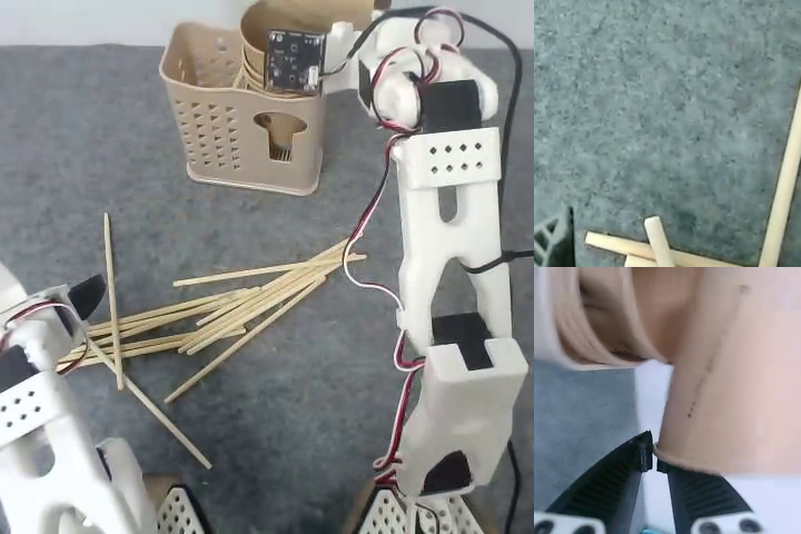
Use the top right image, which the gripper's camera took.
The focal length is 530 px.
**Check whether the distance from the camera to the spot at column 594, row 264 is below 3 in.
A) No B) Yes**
A

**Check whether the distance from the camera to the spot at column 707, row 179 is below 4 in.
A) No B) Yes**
A

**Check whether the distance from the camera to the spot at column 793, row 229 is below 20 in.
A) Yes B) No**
A

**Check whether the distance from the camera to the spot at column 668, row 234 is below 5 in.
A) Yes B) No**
B

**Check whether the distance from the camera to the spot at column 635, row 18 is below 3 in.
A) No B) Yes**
A

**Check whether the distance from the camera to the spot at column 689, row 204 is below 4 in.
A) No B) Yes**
A

